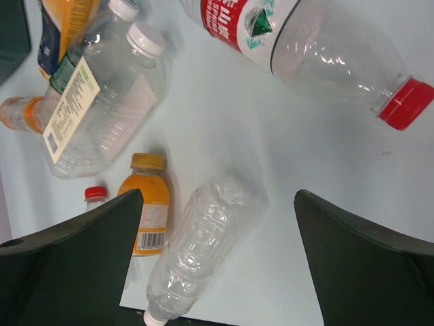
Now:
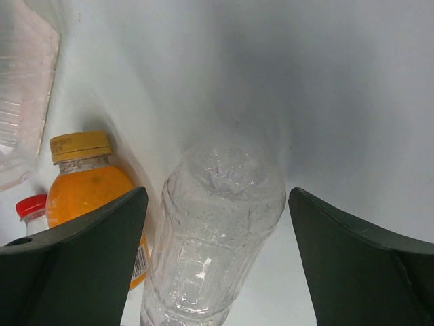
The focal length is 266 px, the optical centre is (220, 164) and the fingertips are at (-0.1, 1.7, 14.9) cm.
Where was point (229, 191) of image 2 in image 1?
[226, 203]
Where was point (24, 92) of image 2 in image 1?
[126, 124]
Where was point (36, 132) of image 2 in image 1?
[117, 147]
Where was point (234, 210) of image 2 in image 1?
[227, 212]
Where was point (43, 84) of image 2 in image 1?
[136, 122]
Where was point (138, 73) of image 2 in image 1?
[194, 131]
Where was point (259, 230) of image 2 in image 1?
[238, 224]
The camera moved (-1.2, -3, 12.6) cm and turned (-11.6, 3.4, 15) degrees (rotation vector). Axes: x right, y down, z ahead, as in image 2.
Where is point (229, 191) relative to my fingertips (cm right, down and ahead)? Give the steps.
Match in image 1: (226, 203)
Lens distortion: small
With the camera's turn undone = (226, 203) rotated by (11.6, -3.4, -15) degrees = (213, 149)
Parallax in y = 149 − 191 = -42 px
Pixels from centre = 149 − 164 = -15 px
Depth = (focal length × move down − pixels from centre × move ahead) / parallax = (266 × (-3) − (-15) × 12.6) / (-42) = (-798 − (-189)) / (-42) = -609 / (-42) = 14.5 cm
Right of the camera = (x − centre x) × depth / focal length = (229 − 220) × 14.5 / 266 = 0.5 cm
Down from the camera = (y − centre y) × depth / focal length = (191 − 164) × 14.5 / 266 = 1.5 cm
From the fingertips = (right, down, depth) − fingertips = (0.5, 1.5, 14.5) − (-0.1, 1.7, 14.9) = (0.6, -0.2, -0.4) cm
Would the fingertips close on that exact spot? yes
